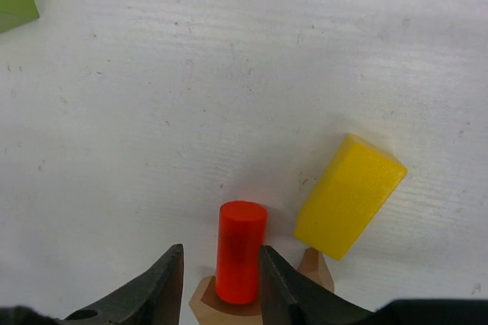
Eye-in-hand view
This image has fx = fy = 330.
Prompt: Which direction word would guide someone correctly about where the red cylinder @ (242, 218) is relative to the yellow block @ (364, 174), right or left?
Response: Left.

Prompt: If the yellow block @ (364, 174) drifted to the right in the image, would it gain clearance from the red cylinder @ (242, 218)?
Response: Yes.

